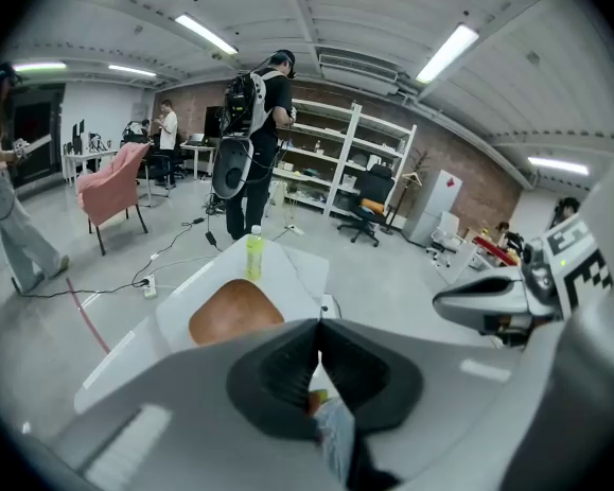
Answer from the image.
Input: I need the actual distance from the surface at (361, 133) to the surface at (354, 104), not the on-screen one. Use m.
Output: 0.69m
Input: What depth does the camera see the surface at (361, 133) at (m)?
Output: 2.57m
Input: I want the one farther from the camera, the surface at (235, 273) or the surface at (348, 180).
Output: the surface at (348, 180)
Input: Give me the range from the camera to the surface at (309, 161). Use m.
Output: 2.97m
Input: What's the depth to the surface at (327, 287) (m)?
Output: 1.32m
